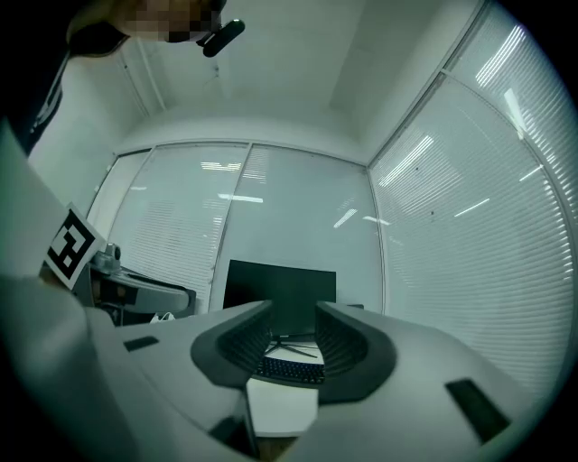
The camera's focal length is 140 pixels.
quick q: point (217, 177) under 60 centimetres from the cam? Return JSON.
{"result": false}
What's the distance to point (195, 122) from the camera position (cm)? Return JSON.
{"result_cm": 129.6}
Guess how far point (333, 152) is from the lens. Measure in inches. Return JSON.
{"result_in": 54.3}
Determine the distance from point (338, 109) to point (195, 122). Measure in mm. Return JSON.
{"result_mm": 2295}
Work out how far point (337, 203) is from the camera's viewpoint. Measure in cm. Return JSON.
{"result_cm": 115.2}
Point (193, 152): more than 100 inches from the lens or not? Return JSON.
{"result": false}
